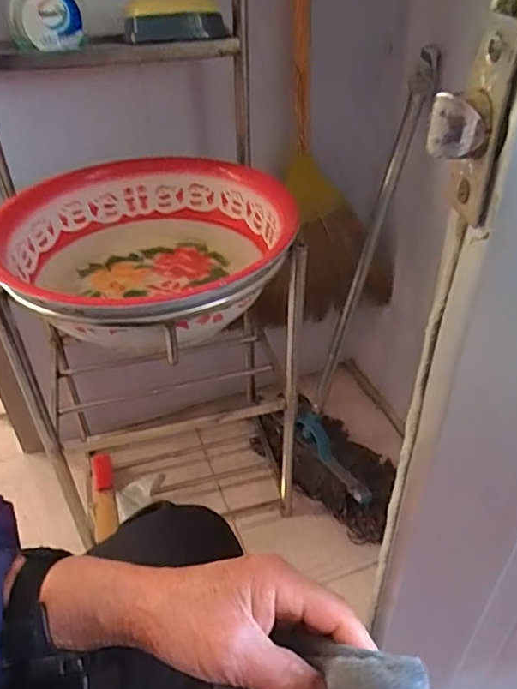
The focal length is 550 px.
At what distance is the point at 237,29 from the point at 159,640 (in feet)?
2.45

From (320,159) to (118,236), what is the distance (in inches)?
16.06

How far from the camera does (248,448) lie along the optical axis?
1.19 m

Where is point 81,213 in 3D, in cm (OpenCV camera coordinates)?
(-26.8, -19.8, 83.1)

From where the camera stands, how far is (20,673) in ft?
1.17

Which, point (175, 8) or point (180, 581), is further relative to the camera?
point (175, 8)

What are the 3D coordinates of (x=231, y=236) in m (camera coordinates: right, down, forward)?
(-0.041, -0.164, 0.839)

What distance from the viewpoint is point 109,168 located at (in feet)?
2.74

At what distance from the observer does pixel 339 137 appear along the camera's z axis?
100.3 centimetres

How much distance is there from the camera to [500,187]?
16.5 cm

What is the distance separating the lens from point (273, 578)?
1.041ft

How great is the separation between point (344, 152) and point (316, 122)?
3.22 inches

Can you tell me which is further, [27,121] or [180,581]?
[27,121]

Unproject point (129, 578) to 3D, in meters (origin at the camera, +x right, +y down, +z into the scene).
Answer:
(-0.079, 0.143, 0.336)

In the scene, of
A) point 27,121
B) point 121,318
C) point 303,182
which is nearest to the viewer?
point 121,318

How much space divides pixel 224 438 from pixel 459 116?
108.0 centimetres

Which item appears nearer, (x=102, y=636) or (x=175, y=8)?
(x=102, y=636)

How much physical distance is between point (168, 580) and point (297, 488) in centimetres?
77.2

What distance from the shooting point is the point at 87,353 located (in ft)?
3.31

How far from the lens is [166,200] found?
87.4cm

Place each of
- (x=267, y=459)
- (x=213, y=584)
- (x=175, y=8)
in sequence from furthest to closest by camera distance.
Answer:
(x=267, y=459) → (x=175, y=8) → (x=213, y=584)

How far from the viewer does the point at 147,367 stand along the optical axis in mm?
959

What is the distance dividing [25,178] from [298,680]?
2.973 ft
